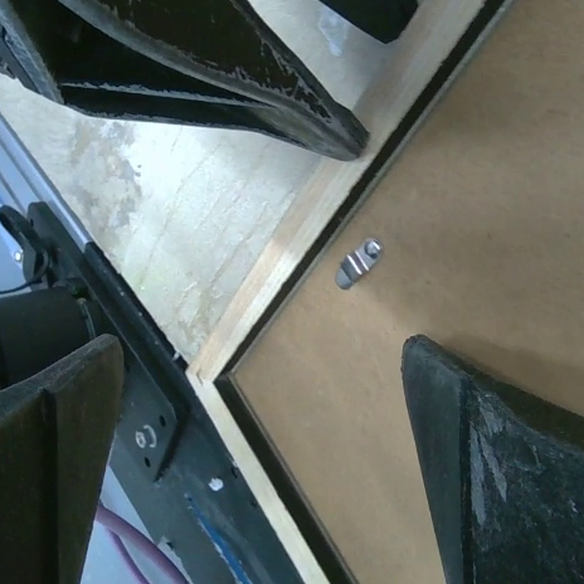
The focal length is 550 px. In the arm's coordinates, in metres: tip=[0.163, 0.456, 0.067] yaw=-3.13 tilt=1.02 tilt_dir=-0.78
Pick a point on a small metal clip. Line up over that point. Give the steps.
Small metal clip: pixel (363, 257)
Spot straight below the gripper: (368, 315)
Error right in the picture ~ -0.002 m
Error up in the picture ~ 0.019 m
Picture right, in the arm's axes = (cos(yaw), sin(yaw)) = (cos(-3.13), sin(-3.13)) = (-1.000, -0.012)
Picture up, in the arm's axes = (-sin(yaw), cos(yaw)) = (0.012, -1.000)
Move = error right * picture right + error up * picture up = -0.002 * (-1.000, -0.012) + 0.019 * (0.012, -1.000) = (0.002, -0.019) m
Goal = tip + move = (0.163, 0.456) + (0.002, -0.019) = (0.165, 0.437) m
Length of the move = sqrt(0.002**2 + (-0.019)**2) = 0.019 m
Lined up already (within 0.02 m)? 0.019 < 0.02, so yes
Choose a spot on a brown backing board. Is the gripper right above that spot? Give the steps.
Brown backing board: pixel (574, 212)
Spot straight below the gripper: (368, 315)
Error right in the picture ~ 0.058 m
Error up in the picture ~ 0.038 m
Picture right, in the arm's axes = (cos(yaw), sin(yaw)) = (cos(-3.13), sin(-3.13)) = (-1.000, -0.012)
Picture up, in the arm's axes = (-sin(yaw), cos(yaw)) = (0.012, -1.000)
Move = error right * picture right + error up * picture up = 0.058 * (-1.000, -0.012) + 0.038 * (0.012, -1.000) = (-0.058, -0.039) m
Goal = tip + move = (0.163, 0.456) + (-0.058, -0.039) = (0.105, 0.417) m
Length of the move = sqrt((-0.058)**2 + (-0.039)**2) = 0.070 m
Lined up (within 0.02 m)? 0.070 >= 0.02, so no
